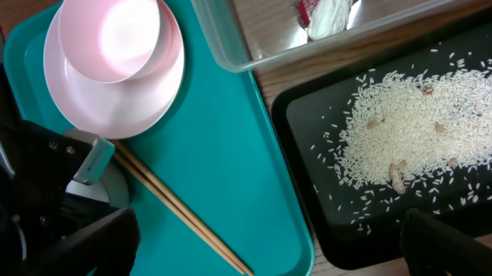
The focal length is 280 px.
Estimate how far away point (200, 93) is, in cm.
32.4
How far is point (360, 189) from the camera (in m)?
0.297
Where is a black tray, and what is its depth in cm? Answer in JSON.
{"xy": [355, 250], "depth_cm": 29.1}
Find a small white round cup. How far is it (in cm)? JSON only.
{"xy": [114, 27], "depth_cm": 33.3}
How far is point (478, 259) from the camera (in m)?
0.062
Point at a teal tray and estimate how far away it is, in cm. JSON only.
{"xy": [208, 148], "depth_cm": 32.5}
